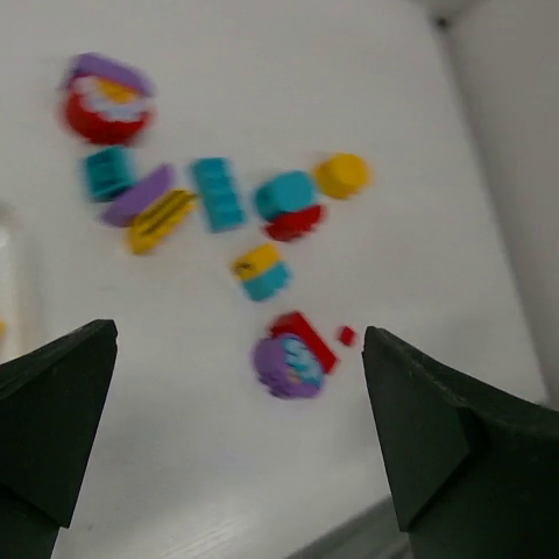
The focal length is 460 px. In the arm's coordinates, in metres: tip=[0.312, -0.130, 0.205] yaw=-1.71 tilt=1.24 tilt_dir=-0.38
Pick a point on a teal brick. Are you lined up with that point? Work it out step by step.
Teal brick: at (220, 192)
Spot straight below the gripper: (75, 375)
Error right in the image ≈ 0.101 m
Error up in the image ≈ 0.163 m
Image right, in the arm's axes = (cos(yaw), sin(yaw)) = (cos(-1.71), sin(-1.71)) = (-0.139, -0.990)
Image up, in the arm's axes = (-sin(yaw), cos(yaw)) = (0.990, -0.139)
Move = error right × image right + error up × image up = 0.101 × (-0.139, -0.990) + 0.163 × (0.990, -0.139) = (0.147, -0.123) m
Goal = tip + move = (0.312, -0.130) + (0.147, -0.123) = (0.459, -0.253) m
Distance to move = √(0.147² + (-0.123)²) = 0.192 m
Lined up (within 0.02 m)? 0.192 ≥ 0.02, so no
